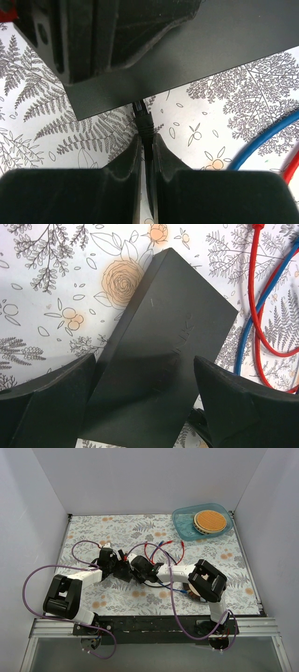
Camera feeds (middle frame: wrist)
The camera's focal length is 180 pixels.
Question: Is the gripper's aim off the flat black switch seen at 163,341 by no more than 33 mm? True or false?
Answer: true

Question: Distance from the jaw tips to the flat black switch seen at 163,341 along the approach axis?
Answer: 1.2 cm ahead.

